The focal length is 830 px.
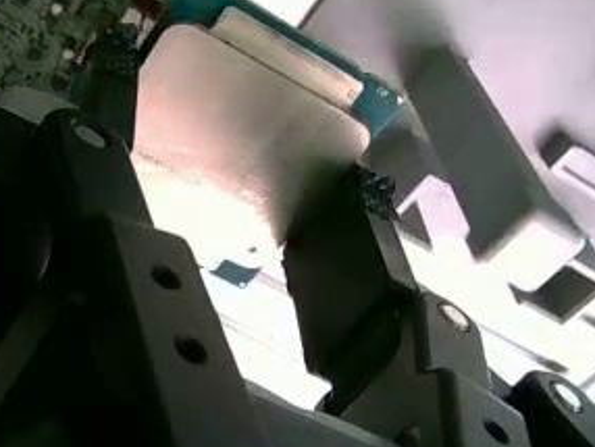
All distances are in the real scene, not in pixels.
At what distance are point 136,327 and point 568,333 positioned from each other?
493 mm

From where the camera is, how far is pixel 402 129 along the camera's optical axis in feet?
1.400

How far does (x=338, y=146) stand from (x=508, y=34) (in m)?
0.282

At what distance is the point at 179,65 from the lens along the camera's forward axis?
134mm

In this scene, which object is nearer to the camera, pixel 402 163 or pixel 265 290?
pixel 402 163

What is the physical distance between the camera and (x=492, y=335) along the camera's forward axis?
1.730ft

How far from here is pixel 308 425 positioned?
88 millimetres

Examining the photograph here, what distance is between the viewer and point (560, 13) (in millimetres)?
400

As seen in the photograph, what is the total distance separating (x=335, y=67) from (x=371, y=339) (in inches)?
1.81

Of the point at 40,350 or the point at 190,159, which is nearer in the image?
the point at 40,350

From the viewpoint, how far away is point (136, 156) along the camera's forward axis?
14.3 cm

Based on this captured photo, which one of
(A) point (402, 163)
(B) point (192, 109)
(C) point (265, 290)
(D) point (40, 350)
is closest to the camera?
(D) point (40, 350)

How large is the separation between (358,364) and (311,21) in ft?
0.934

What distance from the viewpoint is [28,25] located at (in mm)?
355

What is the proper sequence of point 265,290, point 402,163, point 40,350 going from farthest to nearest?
point 265,290
point 402,163
point 40,350

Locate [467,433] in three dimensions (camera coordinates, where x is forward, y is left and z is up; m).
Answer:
(0.093, -0.018, -0.023)

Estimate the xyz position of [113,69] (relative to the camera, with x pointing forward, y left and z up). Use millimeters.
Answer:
(129, 29, 25)

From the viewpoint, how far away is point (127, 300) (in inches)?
3.10

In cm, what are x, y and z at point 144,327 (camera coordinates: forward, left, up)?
(7.6, 1.4, -1.0)

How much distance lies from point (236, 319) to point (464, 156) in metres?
0.202

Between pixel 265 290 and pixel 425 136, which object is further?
pixel 265 290

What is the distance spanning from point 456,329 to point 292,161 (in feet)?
0.143

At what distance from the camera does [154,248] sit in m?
0.088
